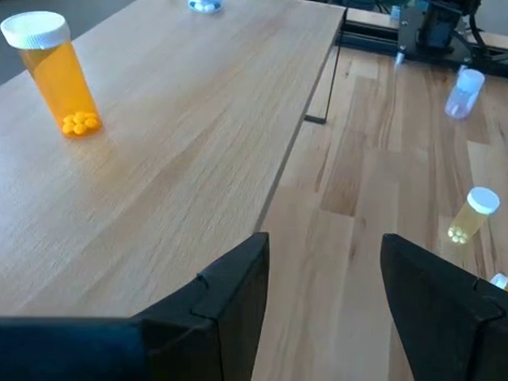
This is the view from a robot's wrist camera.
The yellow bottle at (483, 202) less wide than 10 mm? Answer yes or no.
No
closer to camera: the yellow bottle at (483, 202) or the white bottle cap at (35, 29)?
The white bottle cap is closer.
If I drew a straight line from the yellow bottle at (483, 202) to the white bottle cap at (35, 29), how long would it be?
Roughly 338 mm.
